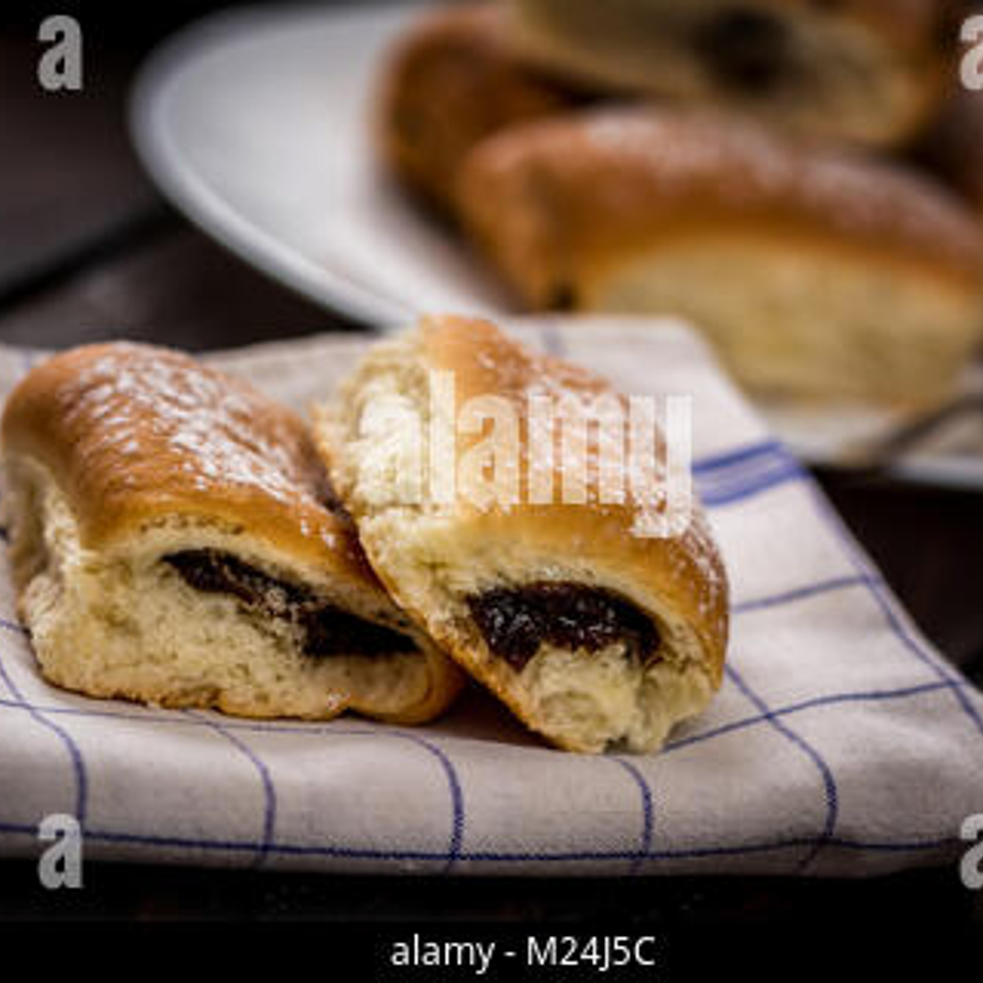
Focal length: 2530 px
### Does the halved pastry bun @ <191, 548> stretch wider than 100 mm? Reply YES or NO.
NO

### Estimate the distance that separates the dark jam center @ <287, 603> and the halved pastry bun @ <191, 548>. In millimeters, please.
16

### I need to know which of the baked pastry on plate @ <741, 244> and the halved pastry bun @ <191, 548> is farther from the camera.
baked pastry on plate

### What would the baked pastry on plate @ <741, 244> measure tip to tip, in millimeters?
113

